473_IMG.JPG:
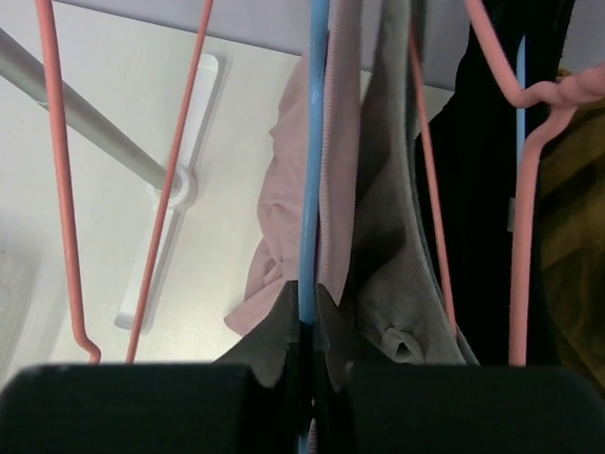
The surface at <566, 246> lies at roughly 29.1 centimetres from the camera.
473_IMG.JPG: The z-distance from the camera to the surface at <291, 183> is 49.3 centimetres.
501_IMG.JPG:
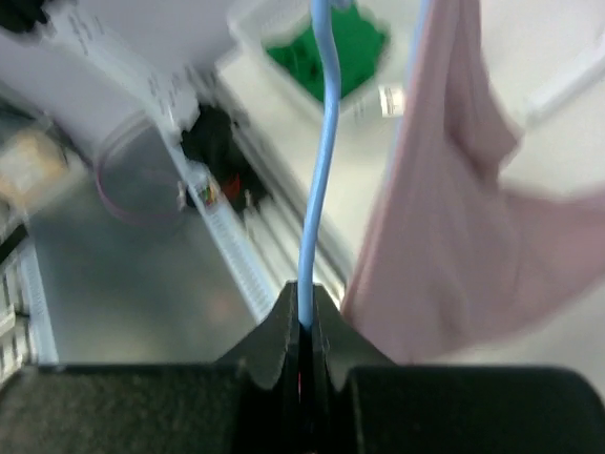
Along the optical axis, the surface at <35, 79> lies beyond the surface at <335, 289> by 18.6 centimetres.
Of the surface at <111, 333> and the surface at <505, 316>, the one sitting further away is the surface at <111, 333>.
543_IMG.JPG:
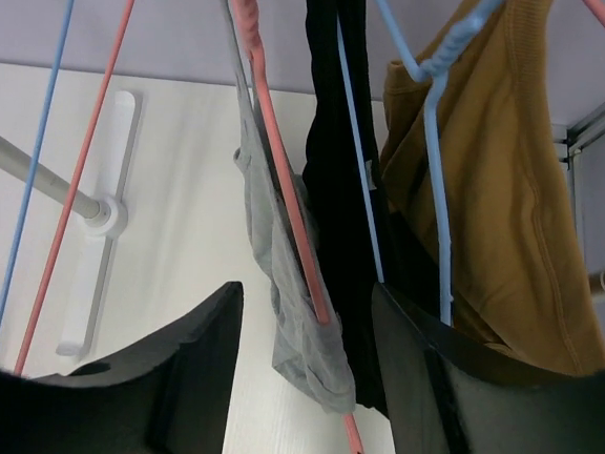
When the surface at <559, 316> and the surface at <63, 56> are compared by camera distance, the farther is the surface at <63, 56>.
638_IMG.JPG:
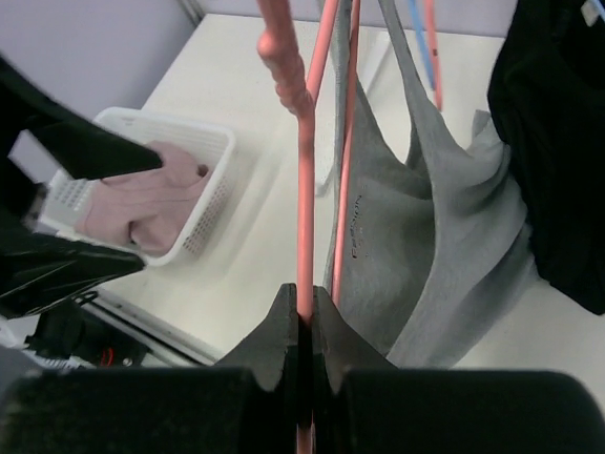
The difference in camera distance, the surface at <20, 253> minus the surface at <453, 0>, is -50.4 centimetres.
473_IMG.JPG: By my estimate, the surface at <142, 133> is 55.4 centimetres from the camera.
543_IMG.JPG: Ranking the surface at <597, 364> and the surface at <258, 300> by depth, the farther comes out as the surface at <258, 300>.
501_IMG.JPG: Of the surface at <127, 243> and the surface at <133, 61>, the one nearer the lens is the surface at <133, 61>.
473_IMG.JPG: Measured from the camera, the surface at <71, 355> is 50.2 centimetres away.
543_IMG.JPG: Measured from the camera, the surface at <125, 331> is 52.0 centimetres away.
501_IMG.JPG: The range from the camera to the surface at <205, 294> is 63.9 centimetres.
